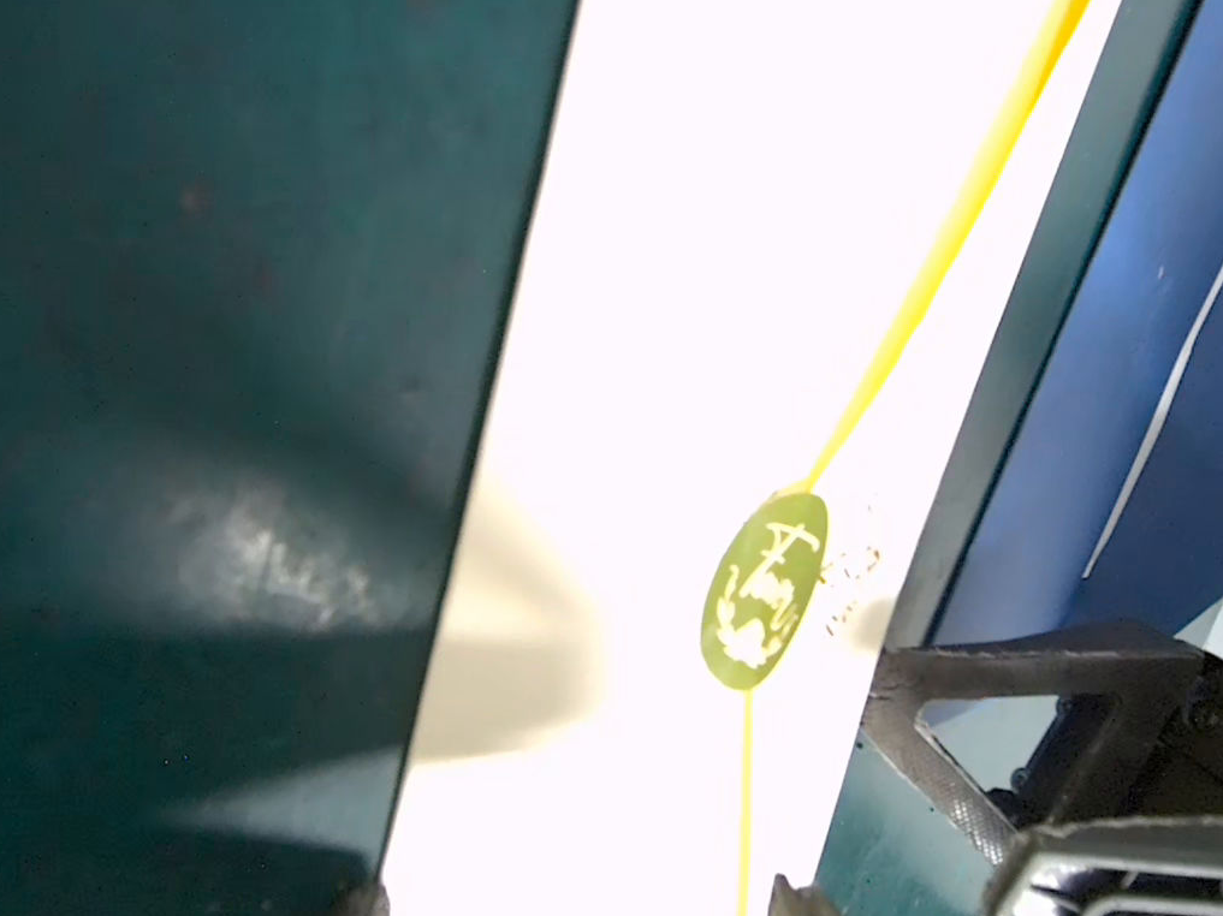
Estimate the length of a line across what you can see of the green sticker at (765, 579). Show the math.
Physical size ≈ 3.2 cm
Edges: (720, 681), (804, 492)
Size in pixels = √((804 − 720)² + (681 − 492)²) = 207 px
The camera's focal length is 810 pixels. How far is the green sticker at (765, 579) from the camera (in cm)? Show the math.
Depth = focal length × physical size ÷ size in pixels = 810 × 3.2 ÷ 207 = 12.5 cm
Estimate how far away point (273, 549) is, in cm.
7.1
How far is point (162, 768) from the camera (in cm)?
7.1
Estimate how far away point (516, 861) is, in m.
0.113
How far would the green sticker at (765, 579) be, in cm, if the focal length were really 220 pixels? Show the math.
Depth = focal length × physical size ÷ size in pixels = 220 × 3.2 ÷ 207 = 3.4 cm
